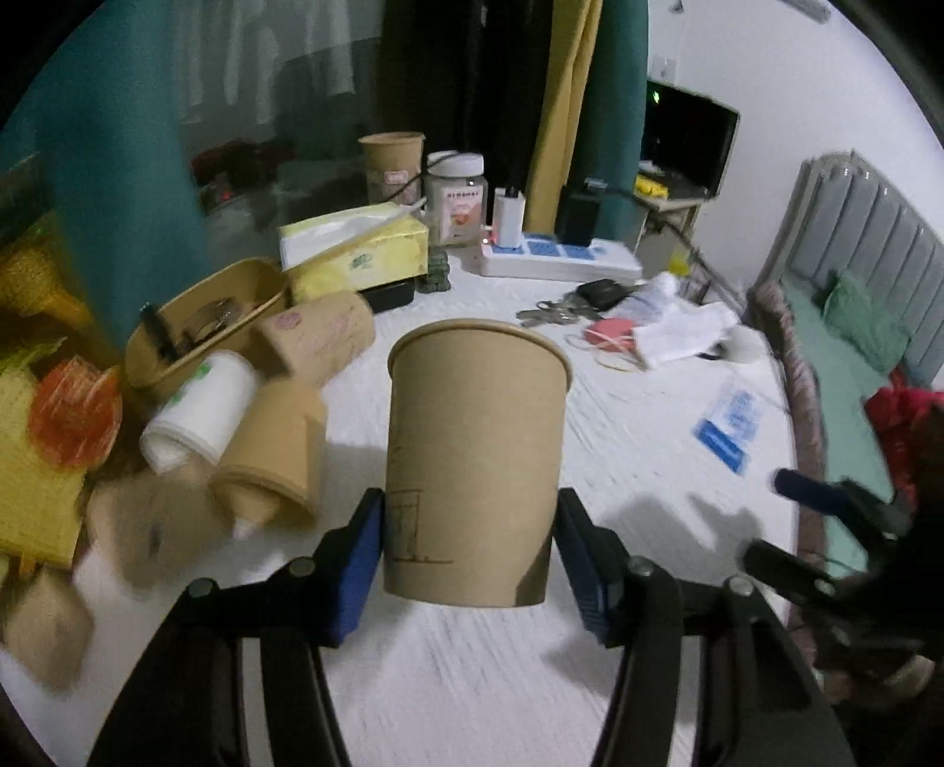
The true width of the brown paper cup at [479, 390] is six centimetres.
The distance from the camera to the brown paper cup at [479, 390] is eleven centimetres.
